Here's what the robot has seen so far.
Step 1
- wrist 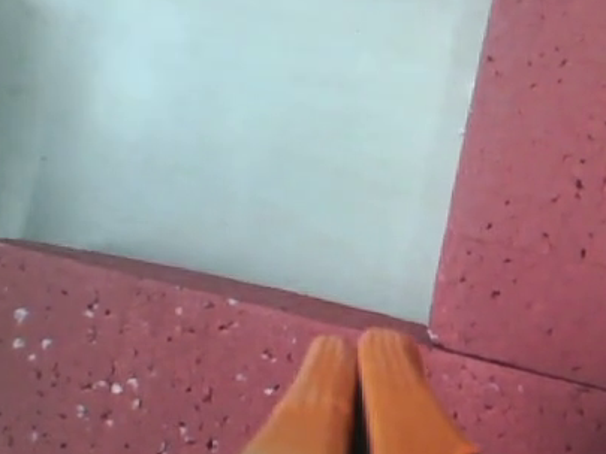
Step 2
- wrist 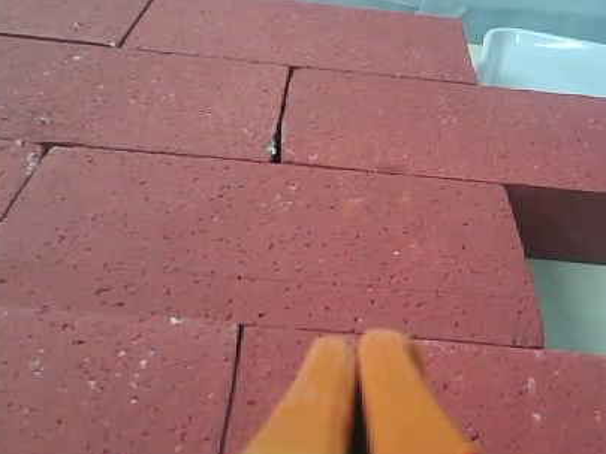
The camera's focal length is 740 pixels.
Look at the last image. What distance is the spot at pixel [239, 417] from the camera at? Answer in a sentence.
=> It's 10.4 inches away.
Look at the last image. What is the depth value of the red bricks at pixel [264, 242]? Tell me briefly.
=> Maybe 13.4 inches.
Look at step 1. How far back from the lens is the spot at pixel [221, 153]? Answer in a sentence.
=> I'd estimate 9.4 inches.
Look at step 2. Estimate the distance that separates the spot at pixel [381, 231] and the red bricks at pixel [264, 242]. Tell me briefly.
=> About 2.2 inches.
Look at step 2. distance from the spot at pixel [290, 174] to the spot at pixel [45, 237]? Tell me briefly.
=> Estimated: 4.7 inches.
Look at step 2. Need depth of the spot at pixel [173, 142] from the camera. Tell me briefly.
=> Around 15.9 inches.
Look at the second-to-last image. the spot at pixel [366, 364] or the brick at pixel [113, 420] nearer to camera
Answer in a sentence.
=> The spot at pixel [366, 364] is closest.
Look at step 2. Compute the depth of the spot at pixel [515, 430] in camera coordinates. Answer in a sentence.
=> It's roughly 10.4 inches from the lens.
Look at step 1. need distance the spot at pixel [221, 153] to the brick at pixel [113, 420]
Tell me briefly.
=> About 3.5 inches.
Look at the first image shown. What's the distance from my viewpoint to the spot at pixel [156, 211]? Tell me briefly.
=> About 9.6 inches.
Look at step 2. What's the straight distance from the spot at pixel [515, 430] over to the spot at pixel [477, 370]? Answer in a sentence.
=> My estimate is 1.1 inches.
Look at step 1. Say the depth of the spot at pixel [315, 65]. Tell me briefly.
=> Looks like 9.2 inches.
